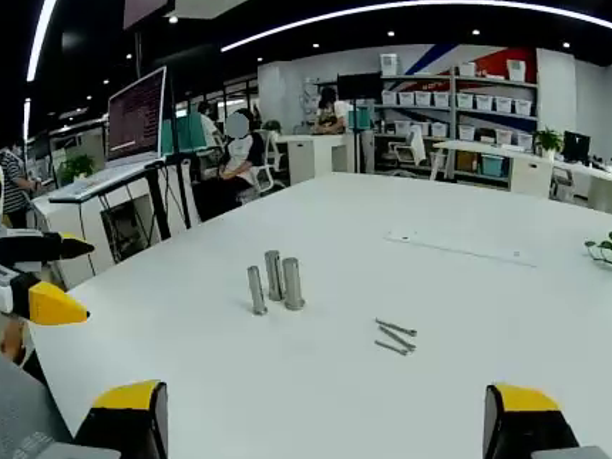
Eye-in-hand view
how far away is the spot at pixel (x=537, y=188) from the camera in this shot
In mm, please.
Somewhere near 2134 millimeters.
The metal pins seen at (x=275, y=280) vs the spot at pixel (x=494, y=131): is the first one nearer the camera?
Yes
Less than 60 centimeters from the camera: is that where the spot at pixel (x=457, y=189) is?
No
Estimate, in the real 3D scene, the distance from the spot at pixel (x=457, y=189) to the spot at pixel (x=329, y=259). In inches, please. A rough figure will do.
Close to 27 inches.
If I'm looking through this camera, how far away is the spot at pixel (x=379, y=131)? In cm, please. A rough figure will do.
Somewhere near 521 centimeters.
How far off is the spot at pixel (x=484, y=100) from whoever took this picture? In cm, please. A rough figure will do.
Depth: 400 centimeters.
